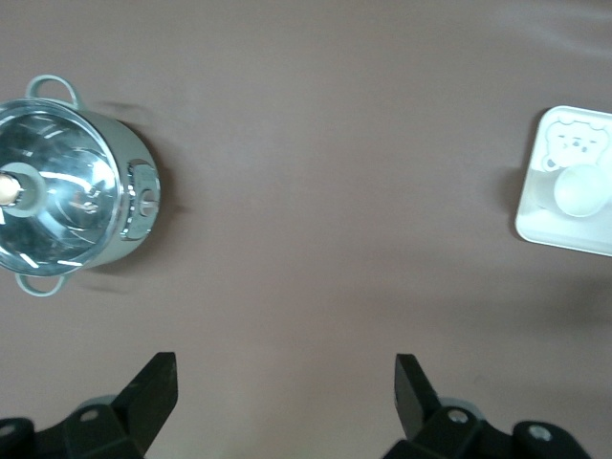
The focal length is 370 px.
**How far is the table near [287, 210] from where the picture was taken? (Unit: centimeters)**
62.8 cm

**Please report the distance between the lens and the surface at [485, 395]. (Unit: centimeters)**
65.0 cm

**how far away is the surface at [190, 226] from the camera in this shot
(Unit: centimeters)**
63.7 cm

